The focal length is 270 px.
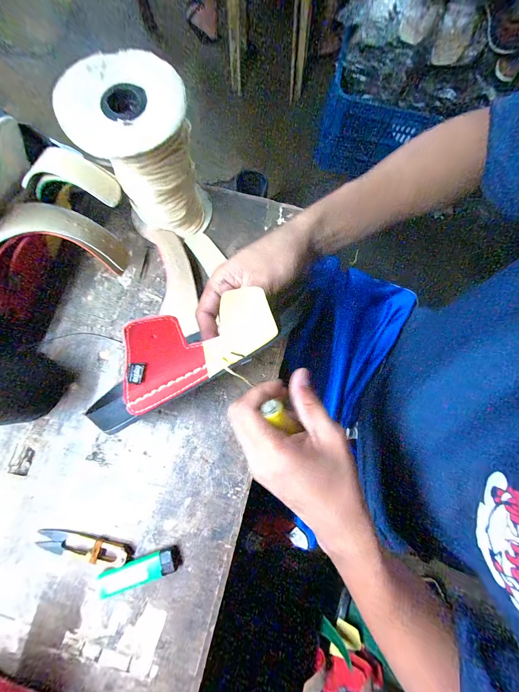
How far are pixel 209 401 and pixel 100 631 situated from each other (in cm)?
25.2

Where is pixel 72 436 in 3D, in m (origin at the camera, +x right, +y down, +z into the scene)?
(-0.215, 0.104, 0.307)

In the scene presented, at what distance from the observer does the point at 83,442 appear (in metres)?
0.306

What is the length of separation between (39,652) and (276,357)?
38.4 cm

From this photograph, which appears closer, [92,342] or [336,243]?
[336,243]

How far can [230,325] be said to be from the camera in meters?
0.221

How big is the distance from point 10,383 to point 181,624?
0.311 metres

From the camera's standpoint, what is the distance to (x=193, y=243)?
1.119 feet

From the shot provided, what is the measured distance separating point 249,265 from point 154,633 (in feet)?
1.245

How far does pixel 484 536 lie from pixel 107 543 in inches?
14.55

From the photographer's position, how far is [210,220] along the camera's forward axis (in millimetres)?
353

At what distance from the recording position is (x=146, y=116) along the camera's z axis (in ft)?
0.776

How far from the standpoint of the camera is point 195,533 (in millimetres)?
288

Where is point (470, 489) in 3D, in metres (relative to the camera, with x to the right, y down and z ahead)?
(0.253, 0.172, 0.319)

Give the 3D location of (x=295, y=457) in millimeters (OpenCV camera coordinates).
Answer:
(26, 81, 192)

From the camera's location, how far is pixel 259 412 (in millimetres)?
196

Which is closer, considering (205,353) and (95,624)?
(205,353)

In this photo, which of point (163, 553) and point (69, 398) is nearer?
point (163, 553)

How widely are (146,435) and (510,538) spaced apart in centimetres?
34.5

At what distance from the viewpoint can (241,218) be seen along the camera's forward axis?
357 mm

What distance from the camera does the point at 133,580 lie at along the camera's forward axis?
27.3 centimetres
